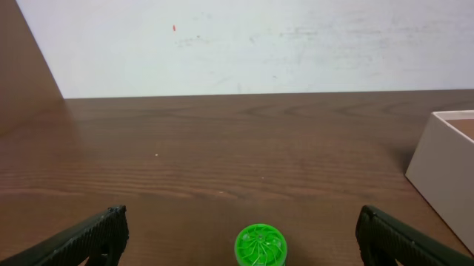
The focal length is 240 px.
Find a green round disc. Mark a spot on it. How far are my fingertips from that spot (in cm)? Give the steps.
Where the fingertips would meet: pixel (236, 218), depth ≈ 9.5 cm
Green round disc: pixel (261, 243), depth ≈ 23.4 cm
Ahead = object depth - fingertip depth = 23.4 - 9.5 = 13.9 cm
Right of the fingertips ≈ 2.3 cm
Down from the fingertips ≈ 7.4 cm
Straight-line distance = √(ahead² + right² + down²) = √(13.9² + 2.3² + 7.4²) = 15.9 cm
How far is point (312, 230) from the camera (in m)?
0.274
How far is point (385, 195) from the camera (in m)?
0.312
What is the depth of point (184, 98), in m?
0.608
